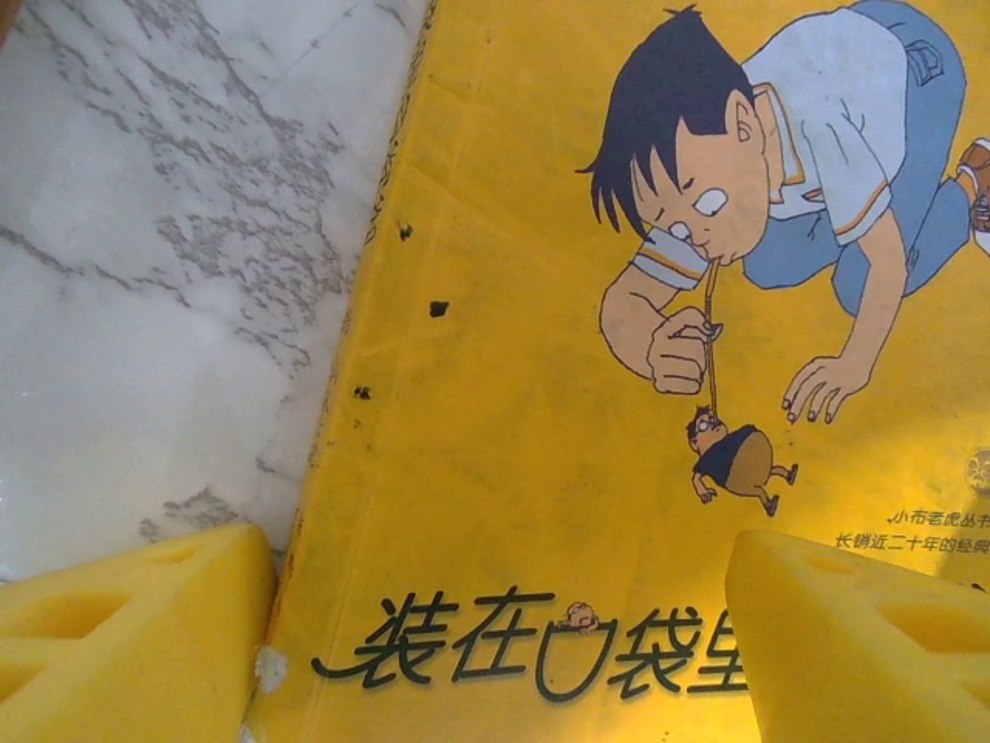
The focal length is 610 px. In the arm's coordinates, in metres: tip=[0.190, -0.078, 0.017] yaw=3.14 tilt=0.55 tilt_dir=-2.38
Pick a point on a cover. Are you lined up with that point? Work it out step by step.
Cover: pixel (542, 466)
Going straight down, the gripper lands at: (498, 557)
Error right in the image ≈ 0.006 m
Error up in the image ≈ 0.015 m
Image right, in the arm's axes = (cos(yaw), sin(yaw)) = (cos(3.14), sin(3.14)) = (-1.000, 0.002)
Image up, in the arm's axes = (-sin(yaw), cos(yaw)) = (-0.002, -1.000)
Move = error right × image right + error up × image up = 0.006 × (-1.000, 0.002) + 0.015 × (-0.002, -1.000) = (-0.006, -0.015) m
New position = tip + move = (0.190, -0.078) + (-0.006, -0.015) = (0.184, -0.093) m
Distance to move = √((-0.006)² + (-0.015)²) = 0.016 m
Lined up (within 0.02 m)? 0.016 < 0.02, so yes
